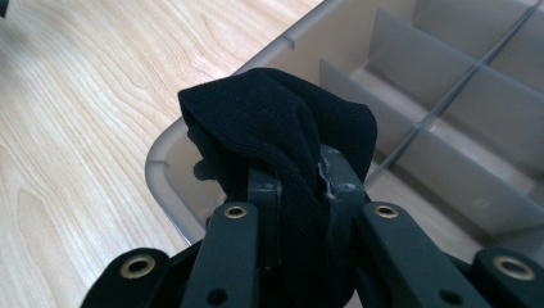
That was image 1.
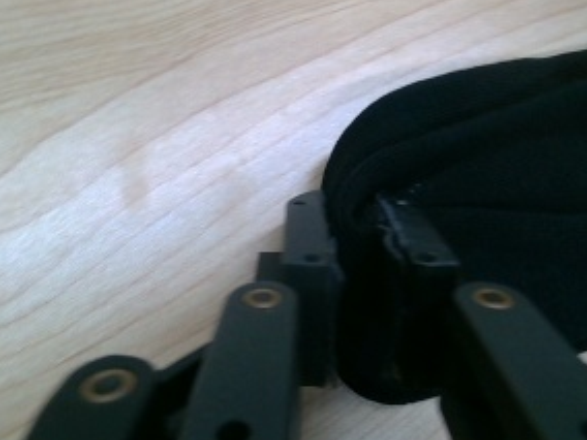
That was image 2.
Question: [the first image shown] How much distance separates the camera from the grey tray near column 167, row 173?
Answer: ~13.1 cm

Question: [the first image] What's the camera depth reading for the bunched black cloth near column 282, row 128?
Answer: ~8.4 cm

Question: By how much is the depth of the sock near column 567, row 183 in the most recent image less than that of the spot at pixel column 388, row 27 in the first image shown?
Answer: 8.4 cm

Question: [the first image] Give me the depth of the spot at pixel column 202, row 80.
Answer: ~25.2 cm

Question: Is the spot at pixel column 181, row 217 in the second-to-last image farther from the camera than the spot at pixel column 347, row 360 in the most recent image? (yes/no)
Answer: yes

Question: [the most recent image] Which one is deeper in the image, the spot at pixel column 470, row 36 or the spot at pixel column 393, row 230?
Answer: the spot at pixel column 470, row 36

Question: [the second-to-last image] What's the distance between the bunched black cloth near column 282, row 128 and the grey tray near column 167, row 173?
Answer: ~7.2 cm

